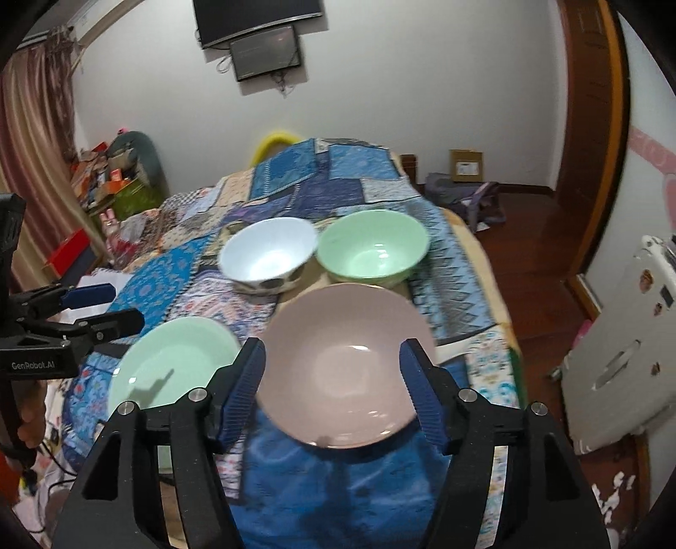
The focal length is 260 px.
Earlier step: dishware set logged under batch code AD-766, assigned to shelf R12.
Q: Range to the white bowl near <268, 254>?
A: 0.405 m
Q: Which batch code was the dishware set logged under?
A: AD-766
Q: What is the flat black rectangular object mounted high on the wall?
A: A television or screen
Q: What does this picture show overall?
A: Several pieces of dishware sit on a blue patchwork cloth in a home room, seen from behind a black two-jawed gripper.
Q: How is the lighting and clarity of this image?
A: The room is evenly lit indoors, and the image is slightly soft but easy to make out.
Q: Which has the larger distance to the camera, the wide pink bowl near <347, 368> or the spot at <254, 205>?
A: The spot at <254, 205>
